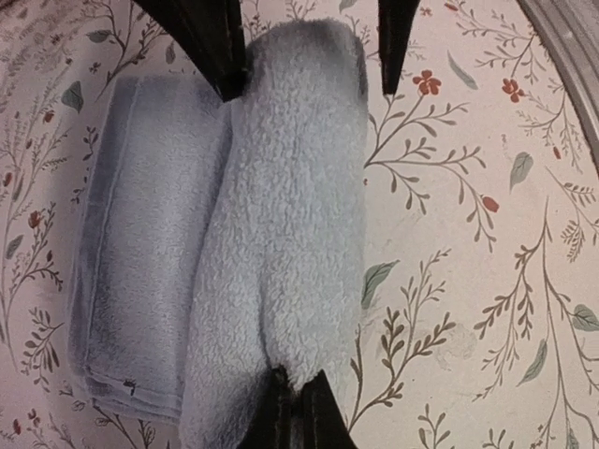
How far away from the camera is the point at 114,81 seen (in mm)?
176

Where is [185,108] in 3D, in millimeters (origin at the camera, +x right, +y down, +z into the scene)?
(-62, -63, 164)

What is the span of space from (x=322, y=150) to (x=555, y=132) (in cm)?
17.2

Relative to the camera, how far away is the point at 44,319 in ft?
0.462

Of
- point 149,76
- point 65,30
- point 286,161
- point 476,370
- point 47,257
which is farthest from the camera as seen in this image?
point 65,30

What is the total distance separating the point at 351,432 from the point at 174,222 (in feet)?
0.433

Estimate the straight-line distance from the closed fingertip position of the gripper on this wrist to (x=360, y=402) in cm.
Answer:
5.4

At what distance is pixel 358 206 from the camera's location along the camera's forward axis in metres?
0.100

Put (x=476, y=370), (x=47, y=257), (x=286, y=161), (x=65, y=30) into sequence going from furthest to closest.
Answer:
(x=65, y=30), (x=47, y=257), (x=476, y=370), (x=286, y=161)

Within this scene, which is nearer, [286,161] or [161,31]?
[286,161]

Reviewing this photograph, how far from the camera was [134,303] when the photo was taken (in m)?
0.142

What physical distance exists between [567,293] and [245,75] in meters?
0.197

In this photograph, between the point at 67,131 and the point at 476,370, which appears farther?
the point at 67,131

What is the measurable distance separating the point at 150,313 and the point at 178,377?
0.111 ft

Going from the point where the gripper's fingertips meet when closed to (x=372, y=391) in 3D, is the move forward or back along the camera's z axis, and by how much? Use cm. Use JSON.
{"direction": "forward", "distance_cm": 3.4}

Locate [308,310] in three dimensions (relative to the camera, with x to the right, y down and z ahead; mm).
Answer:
(3, 25, 87)

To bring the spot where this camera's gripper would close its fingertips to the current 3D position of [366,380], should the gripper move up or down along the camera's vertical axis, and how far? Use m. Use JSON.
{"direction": "down", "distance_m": 0.020}

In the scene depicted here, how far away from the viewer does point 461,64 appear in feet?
0.548

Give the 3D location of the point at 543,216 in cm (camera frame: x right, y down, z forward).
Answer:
(13.8, -0.2, 14.2)

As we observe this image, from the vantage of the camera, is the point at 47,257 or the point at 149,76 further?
the point at 149,76

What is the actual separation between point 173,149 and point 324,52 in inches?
3.82

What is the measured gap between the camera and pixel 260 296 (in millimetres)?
89

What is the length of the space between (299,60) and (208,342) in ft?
0.319

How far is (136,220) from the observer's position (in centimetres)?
15.1

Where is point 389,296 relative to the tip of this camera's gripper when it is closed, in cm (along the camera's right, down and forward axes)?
(4.2, -1.7, 4.4)

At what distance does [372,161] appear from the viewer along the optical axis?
0.503 ft

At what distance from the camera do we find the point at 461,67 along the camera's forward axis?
0.166 metres
